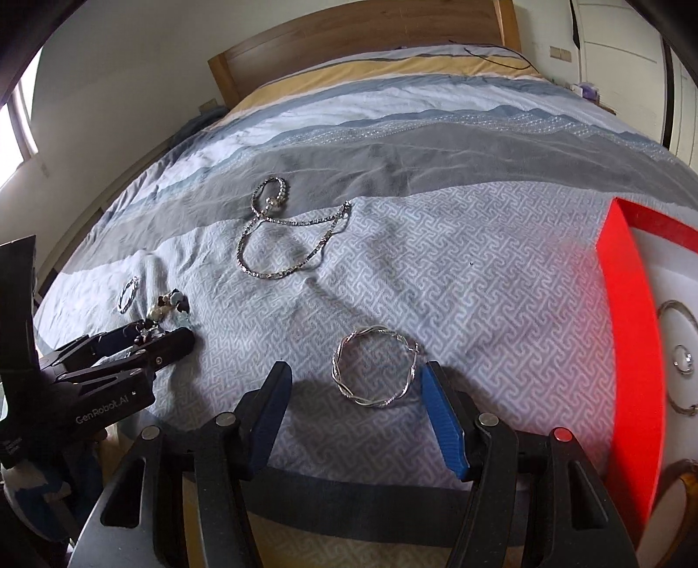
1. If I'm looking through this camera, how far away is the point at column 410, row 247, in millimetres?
146 mm
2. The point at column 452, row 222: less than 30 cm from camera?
yes
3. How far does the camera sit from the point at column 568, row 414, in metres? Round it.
0.07 m
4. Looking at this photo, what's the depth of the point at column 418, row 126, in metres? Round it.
0.27 m
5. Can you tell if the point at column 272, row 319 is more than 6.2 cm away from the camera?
yes
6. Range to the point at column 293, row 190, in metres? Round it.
0.23 m
